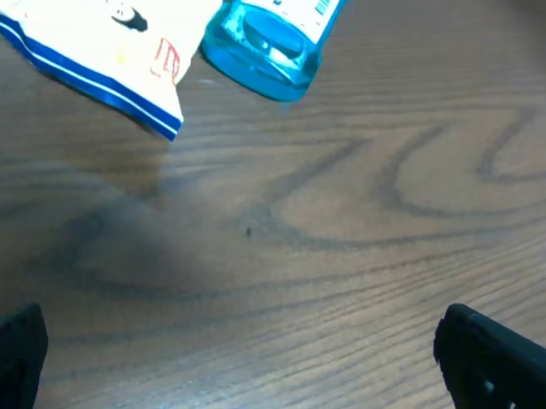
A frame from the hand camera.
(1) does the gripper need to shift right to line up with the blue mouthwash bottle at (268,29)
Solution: Yes
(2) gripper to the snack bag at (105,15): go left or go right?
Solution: left
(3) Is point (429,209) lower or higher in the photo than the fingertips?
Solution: Higher
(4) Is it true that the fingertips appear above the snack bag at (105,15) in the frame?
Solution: No
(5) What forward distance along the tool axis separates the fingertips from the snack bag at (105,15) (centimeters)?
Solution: 15.0
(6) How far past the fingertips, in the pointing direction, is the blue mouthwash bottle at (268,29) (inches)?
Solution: 8.1
